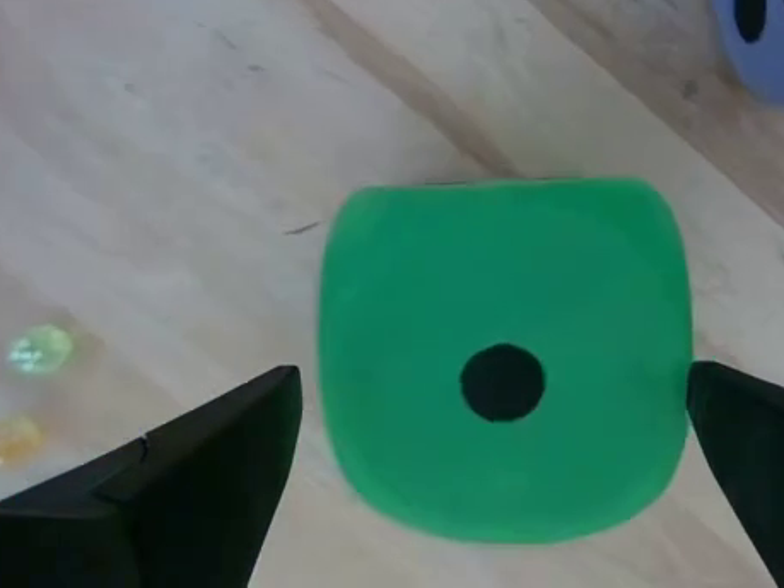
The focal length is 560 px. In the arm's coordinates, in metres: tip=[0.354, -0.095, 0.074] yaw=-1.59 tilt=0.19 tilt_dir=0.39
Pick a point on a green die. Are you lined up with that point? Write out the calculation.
Green die: pixel (503, 375)
Spot straight below the gripper: (494, 377)
Offset right in the picture ≈ 0.002 m
Offset up in the picture ≈ 0.000 m
Picture right, in the arm's axes = (cos(yaw), sin(yaw)) = (cos(-1.59), sin(-1.59)) = (-0.019, -1.000)
Picture up, in the arm's axes = (-sin(yaw), cos(yaw)) = (1.000, -0.019)
Move = offset right * picture right + offset up * picture up = 0.002 * (-0.019, -1.000) + 0.000 * (1.000, -0.019) = (0.000, -0.002) m
New position = tip + move = (0.354, -0.095) + (0.000, -0.002) = (0.354, -0.097) m
Length of the move = sqrt(0.000^2 + (-0.002)^2) = 0.002 m
Lined up (within 0.02 m)? 0.002 < 0.02, so yes
